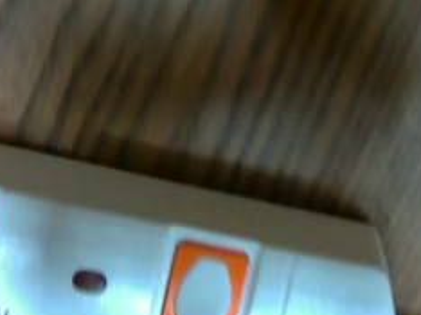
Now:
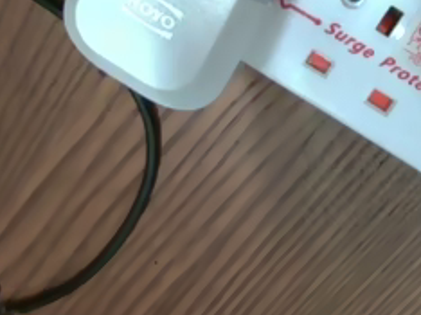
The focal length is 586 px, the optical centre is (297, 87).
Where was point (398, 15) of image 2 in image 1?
out of view
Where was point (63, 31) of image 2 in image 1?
out of view
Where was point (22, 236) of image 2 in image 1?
out of view
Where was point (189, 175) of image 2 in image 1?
out of view
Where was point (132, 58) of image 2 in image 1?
out of view
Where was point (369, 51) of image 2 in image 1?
out of view
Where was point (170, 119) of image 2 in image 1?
out of view
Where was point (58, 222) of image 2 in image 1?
out of view
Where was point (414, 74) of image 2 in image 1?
out of view
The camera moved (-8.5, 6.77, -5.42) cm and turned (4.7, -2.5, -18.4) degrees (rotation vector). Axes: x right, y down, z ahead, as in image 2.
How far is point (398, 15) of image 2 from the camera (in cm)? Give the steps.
In image 1: out of view, so can't triangulate
Depth ≈ 17.4 cm
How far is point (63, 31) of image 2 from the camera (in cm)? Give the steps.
In image 1: out of view, so can't triangulate
Depth ≈ 21.7 cm
